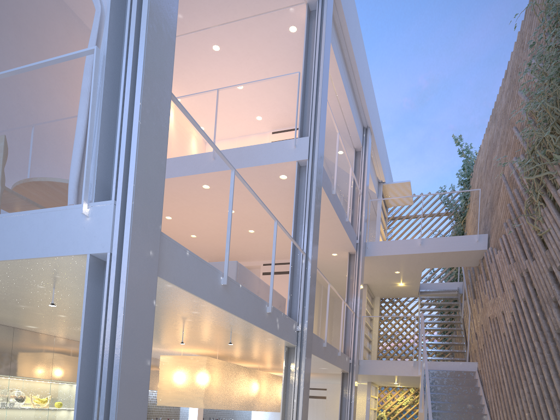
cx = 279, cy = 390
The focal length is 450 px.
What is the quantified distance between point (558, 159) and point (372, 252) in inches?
103

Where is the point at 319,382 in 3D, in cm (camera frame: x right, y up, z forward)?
(60, 13, 676)

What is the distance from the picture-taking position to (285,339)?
2.91m

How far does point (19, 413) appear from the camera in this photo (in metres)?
3.16

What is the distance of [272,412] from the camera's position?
7.20 meters

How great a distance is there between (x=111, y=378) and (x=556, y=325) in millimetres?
2285

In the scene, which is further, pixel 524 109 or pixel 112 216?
pixel 524 109

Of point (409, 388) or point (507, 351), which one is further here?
point (409, 388)

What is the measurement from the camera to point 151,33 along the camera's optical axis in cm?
141

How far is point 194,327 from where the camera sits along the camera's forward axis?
8.61 ft

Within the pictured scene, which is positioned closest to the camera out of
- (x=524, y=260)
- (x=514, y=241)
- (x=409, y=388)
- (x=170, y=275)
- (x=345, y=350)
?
(x=170, y=275)

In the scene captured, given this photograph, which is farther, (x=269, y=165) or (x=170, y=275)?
(x=269, y=165)

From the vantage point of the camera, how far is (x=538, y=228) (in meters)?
2.75

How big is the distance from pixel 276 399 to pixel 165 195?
92.4 inches

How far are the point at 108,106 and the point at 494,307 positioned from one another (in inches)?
139

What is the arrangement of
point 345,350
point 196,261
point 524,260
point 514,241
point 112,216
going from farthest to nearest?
point 345,350
point 514,241
point 524,260
point 196,261
point 112,216

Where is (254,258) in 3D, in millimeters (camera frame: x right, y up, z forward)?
(-309, 1576, 5350)

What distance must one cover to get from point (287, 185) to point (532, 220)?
71.4 inches

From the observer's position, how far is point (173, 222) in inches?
175

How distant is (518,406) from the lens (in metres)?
3.04

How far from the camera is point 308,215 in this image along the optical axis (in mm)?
3165

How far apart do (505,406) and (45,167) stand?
387 cm

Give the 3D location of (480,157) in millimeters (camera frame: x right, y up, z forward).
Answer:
(2429, 2818, 5439)
